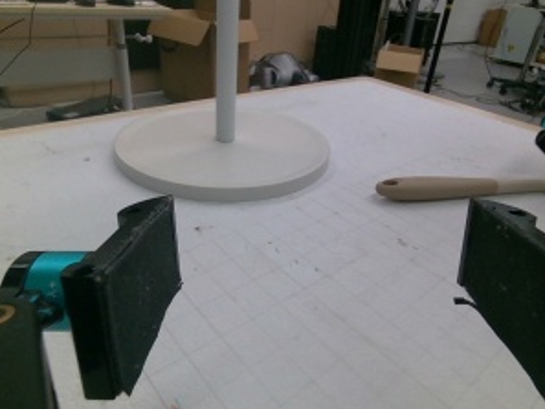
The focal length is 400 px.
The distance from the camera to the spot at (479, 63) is 416 cm.
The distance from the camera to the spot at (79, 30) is 200 cm.
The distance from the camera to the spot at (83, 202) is 30 cm.
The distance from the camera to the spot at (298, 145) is 40 cm.
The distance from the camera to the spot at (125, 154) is 35 cm.
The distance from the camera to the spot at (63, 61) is 184 cm.
